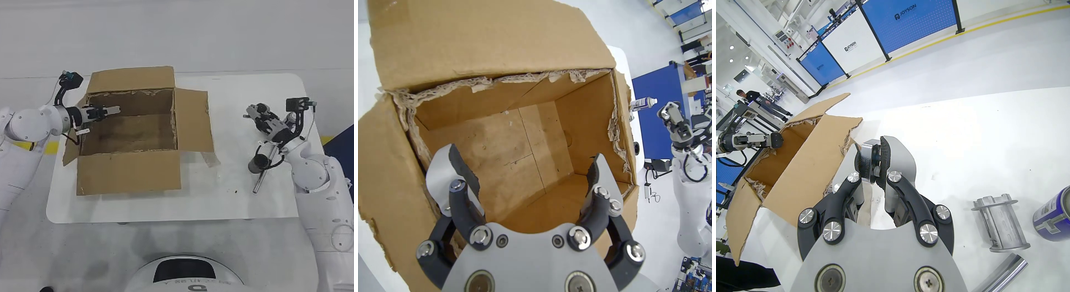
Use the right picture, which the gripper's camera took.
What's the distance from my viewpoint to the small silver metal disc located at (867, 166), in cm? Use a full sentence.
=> From the lens, the small silver metal disc located at (867, 166) is about 11.3 cm away.
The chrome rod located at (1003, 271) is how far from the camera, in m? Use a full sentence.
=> Along the camera's viewing axis, the chrome rod located at (1003, 271) is 0.138 m out.
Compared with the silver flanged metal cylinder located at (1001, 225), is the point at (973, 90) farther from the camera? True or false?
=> true
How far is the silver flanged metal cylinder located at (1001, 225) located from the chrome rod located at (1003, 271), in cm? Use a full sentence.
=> The direct distance between the silver flanged metal cylinder located at (1001, 225) and the chrome rod located at (1003, 271) works out to 5.9 cm.
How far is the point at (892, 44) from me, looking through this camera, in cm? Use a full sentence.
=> The distance from the camera to the point at (892, 44) is 264.6 cm.
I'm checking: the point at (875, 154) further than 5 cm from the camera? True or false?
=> true
